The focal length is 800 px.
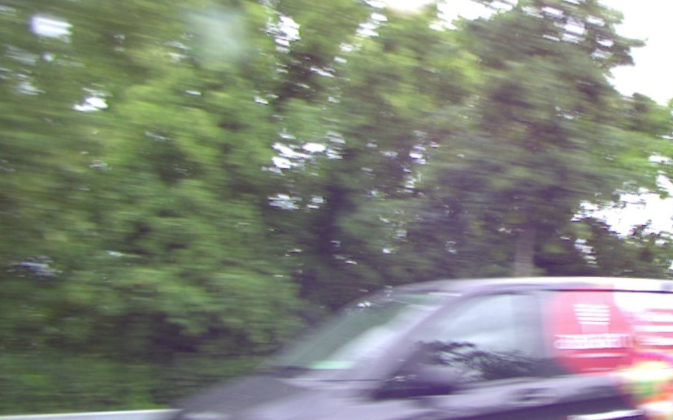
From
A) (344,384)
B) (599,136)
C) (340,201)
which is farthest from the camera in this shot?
(340,201)

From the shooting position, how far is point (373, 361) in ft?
15.2

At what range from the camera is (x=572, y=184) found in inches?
328

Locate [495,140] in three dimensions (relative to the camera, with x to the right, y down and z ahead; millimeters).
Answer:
(1649, -692, 8305)

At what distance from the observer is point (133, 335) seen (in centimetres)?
1036

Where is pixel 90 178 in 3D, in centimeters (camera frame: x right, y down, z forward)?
(-314, -35, 1122)

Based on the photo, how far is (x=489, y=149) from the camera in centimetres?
843

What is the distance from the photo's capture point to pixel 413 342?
4.81 m

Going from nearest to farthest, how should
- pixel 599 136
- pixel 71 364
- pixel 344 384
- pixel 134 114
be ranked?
pixel 344 384, pixel 599 136, pixel 71 364, pixel 134 114

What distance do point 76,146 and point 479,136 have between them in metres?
4.00

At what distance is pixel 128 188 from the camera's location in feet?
36.1

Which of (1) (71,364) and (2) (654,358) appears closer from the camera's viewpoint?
(2) (654,358)

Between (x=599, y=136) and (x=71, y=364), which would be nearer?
(x=599, y=136)

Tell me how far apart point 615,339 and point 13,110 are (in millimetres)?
4782

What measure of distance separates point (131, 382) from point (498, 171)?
5417 mm

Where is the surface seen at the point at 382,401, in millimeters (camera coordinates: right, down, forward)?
(265, 1063, 4561)

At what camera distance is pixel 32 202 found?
1015cm

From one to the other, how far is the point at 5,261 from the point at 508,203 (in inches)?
246

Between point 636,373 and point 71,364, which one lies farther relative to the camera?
point 71,364

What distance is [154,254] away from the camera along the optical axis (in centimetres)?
1066

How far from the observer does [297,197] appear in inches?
647

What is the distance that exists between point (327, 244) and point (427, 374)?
8654 mm

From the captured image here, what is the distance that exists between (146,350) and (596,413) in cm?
781
